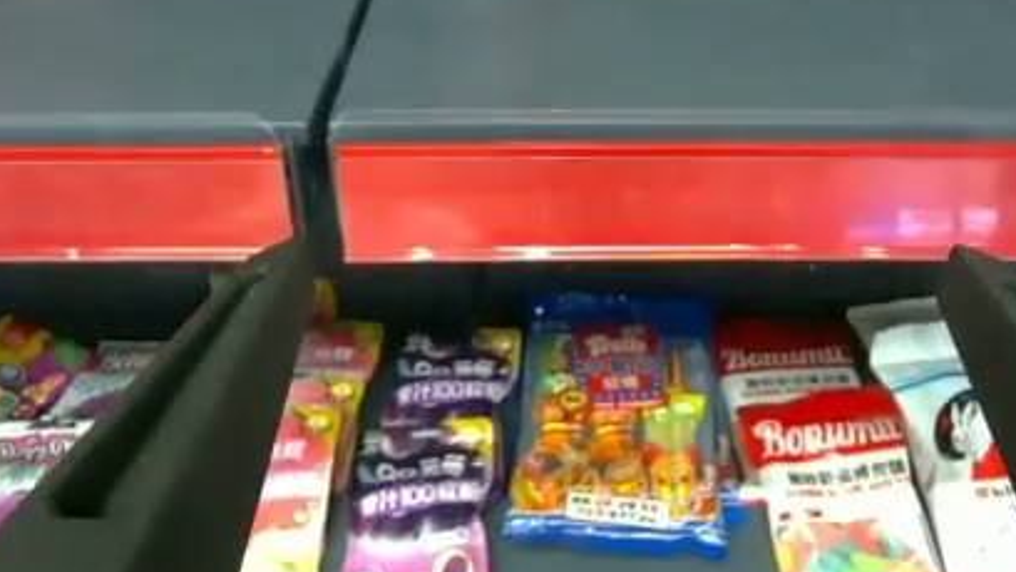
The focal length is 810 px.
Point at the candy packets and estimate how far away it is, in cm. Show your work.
Pixel: (622, 443)
Edge pixels: (522, 417), (715, 430)
Size in pixels = √((715 − 522)² + (430 − 417)²) = 193 px
True size ≈ 15.2 cm
Depth = focal length × true size / size in pixels = 810 × 15.2 / 193 = 63.8 cm
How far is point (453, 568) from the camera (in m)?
0.57
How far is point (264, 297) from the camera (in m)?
0.11
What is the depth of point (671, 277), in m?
0.74
